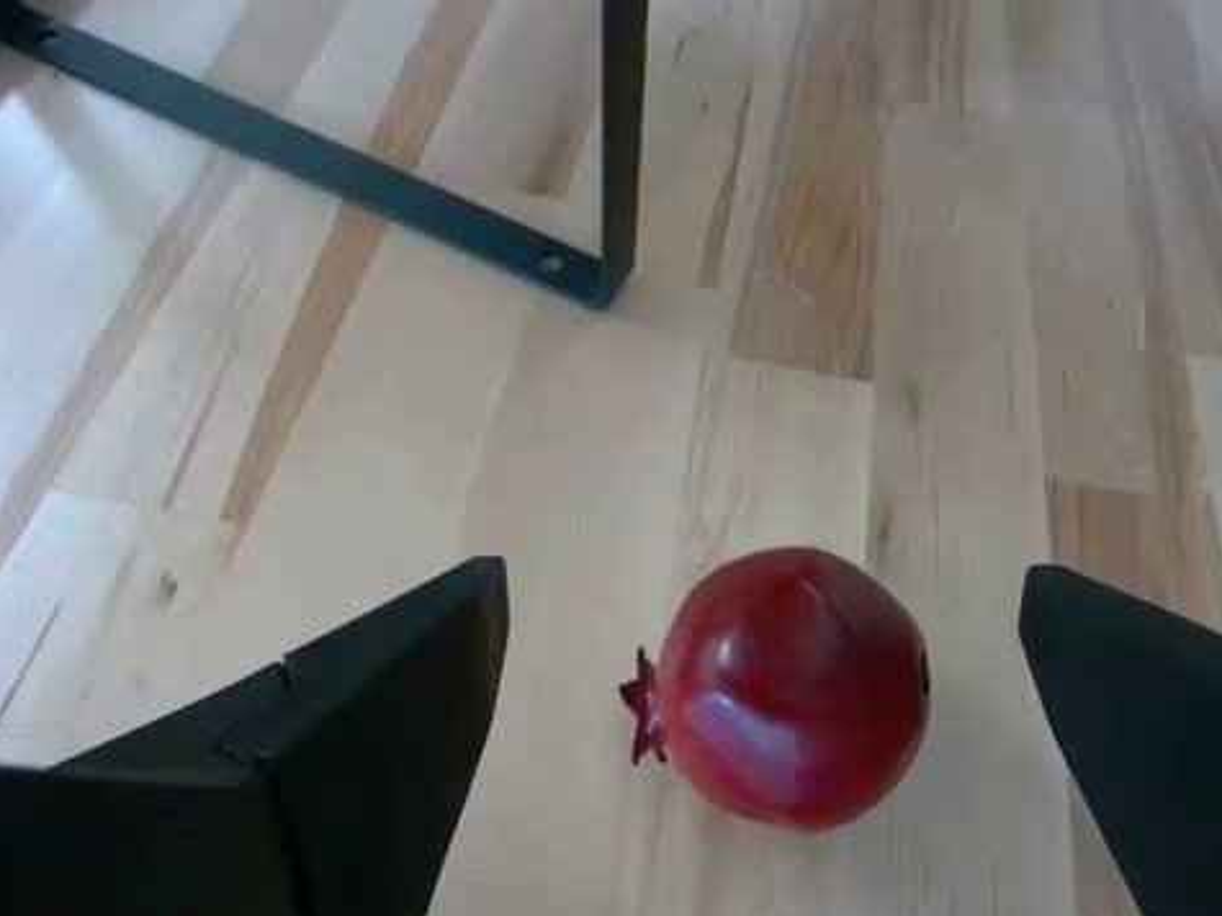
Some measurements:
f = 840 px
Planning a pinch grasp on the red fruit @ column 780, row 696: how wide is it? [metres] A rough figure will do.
Just about 0.05 metres.
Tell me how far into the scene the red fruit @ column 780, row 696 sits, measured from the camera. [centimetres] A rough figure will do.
Estimated at 13 centimetres.
